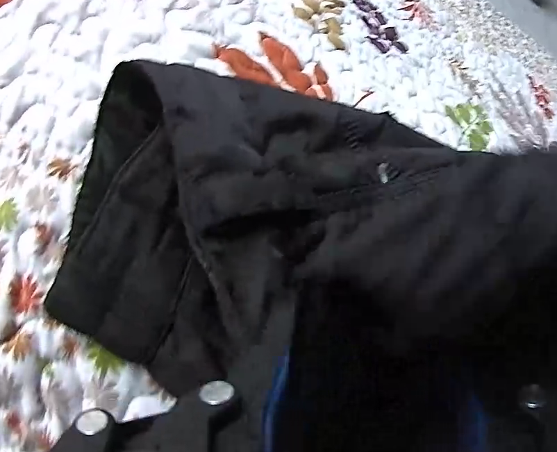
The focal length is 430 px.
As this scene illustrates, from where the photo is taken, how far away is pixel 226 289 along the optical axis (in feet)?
0.454

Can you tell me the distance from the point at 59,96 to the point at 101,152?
0.128ft

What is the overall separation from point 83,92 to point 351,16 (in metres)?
0.259

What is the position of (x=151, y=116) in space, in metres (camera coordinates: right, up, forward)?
(-0.050, 0.040, 0.154)

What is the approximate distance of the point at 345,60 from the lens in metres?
0.298

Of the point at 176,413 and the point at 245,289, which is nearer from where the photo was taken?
the point at 176,413

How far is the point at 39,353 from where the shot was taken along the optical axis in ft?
0.396

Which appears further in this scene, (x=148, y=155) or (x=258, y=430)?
(x=148, y=155)

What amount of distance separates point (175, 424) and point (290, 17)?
0.286 metres

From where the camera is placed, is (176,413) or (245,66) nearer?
(176,413)

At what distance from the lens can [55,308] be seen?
5.02 inches

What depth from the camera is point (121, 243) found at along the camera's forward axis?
0.139 metres

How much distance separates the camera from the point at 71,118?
0.522 feet

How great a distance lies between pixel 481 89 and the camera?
45.4 centimetres

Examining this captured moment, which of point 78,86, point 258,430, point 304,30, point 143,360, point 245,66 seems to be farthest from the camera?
point 304,30

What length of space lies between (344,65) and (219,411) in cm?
27.5

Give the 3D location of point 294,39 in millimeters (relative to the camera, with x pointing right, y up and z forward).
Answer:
(7, 128, 275)

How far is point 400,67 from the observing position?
348 millimetres

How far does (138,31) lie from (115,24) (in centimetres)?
1.4

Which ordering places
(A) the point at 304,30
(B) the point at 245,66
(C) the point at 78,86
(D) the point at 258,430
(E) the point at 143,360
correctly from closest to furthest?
(D) the point at 258,430 → (E) the point at 143,360 → (C) the point at 78,86 → (B) the point at 245,66 → (A) the point at 304,30

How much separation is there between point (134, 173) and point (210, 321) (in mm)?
57

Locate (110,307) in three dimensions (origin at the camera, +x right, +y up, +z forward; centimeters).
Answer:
(-5.7, -2.7, 13.4)

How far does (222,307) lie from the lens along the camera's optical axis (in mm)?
138
